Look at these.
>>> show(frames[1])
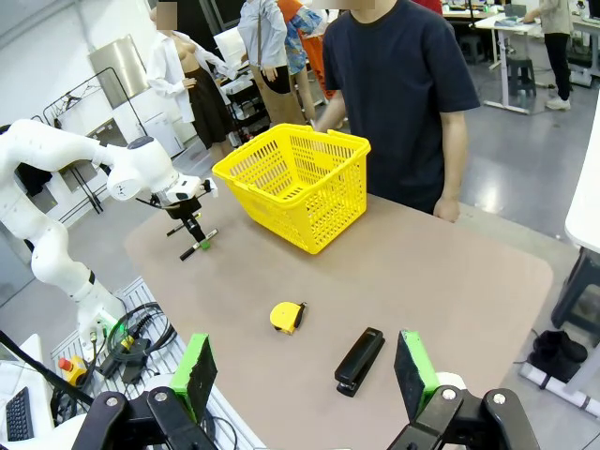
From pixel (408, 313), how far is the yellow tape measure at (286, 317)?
Roughly 23.2cm.
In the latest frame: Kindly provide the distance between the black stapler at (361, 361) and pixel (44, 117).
Roughly 453.1cm.
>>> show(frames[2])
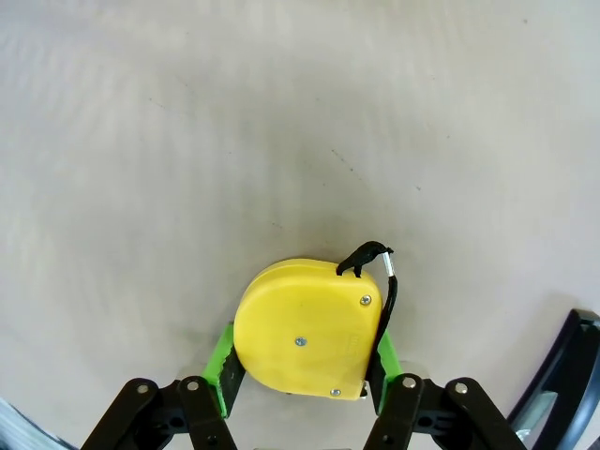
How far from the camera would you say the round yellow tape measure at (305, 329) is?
Roughly 11.8cm.
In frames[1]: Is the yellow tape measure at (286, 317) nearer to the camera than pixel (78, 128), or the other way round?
The yellow tape measure at (286, 317).
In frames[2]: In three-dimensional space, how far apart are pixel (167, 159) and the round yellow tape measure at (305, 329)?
Roughly 8.6cm.
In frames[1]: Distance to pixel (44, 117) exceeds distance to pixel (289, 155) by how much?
Roughly 222.1cm.
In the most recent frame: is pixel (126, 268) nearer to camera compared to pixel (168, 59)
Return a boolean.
False
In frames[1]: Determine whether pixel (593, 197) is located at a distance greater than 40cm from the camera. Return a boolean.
True
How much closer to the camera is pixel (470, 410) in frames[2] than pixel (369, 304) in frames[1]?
55.8cm.
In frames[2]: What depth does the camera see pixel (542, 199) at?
Roughly 13.9cm.
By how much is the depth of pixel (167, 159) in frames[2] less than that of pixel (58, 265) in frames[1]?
67.3cm.
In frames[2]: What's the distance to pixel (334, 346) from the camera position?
Roughly 12.0cm.
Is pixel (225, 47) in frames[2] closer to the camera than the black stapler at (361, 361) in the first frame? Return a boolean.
True
